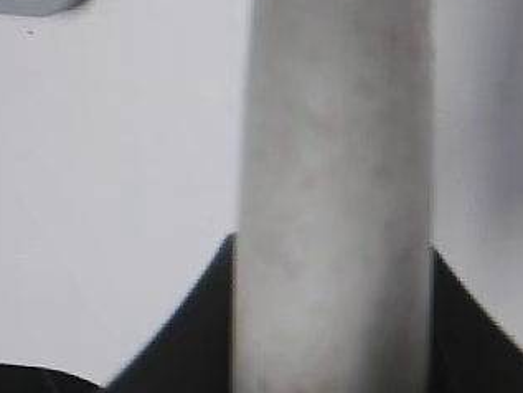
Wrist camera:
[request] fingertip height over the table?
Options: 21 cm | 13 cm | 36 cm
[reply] 13 cm
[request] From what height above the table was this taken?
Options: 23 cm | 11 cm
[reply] 23 cm
